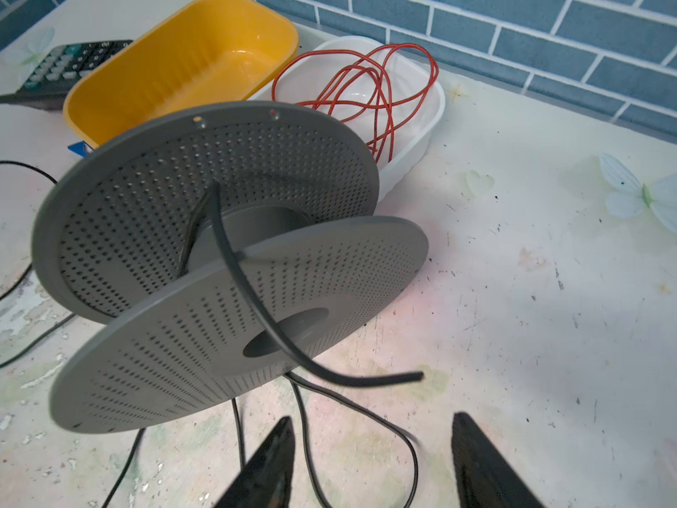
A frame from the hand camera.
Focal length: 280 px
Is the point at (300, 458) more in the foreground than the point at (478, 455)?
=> no
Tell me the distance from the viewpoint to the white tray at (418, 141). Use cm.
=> 27.2 centimeters from the camera.
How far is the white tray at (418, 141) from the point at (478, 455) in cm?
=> About 25.6 centimeters apart.
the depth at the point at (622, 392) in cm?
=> 22.4 centimeters, roughly.
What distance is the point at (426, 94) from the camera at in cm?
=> Approximately 30.6 centimeters.
